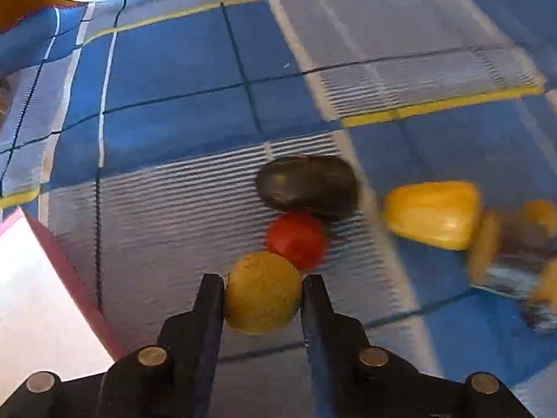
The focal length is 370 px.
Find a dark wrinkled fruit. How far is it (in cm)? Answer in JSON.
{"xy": [318, 184], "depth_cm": 14.6}
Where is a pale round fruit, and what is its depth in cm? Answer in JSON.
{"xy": [261, 299], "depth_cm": 10.1}
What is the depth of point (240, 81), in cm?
22.9
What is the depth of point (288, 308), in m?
0.103
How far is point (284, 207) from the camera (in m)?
0.151
